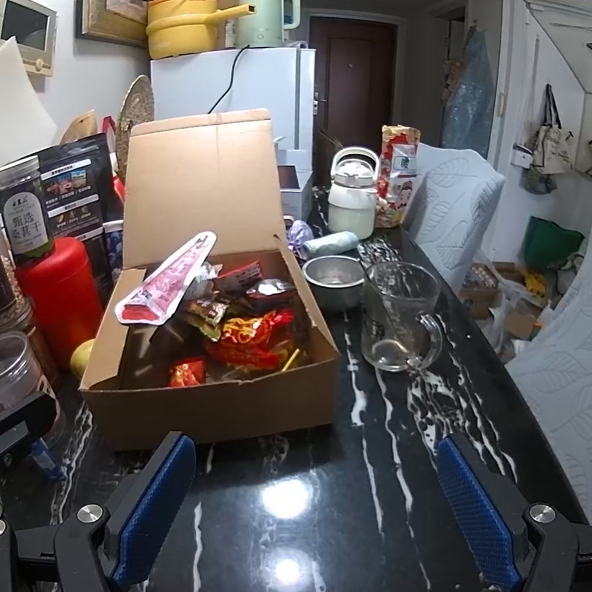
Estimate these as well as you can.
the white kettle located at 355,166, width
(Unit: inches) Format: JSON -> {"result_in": 3.7}
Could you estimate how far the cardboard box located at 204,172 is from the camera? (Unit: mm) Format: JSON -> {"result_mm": 489}
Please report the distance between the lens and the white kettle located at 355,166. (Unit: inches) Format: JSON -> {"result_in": 27.1}
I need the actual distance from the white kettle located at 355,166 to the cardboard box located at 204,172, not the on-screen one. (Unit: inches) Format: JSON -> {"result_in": 12.9}
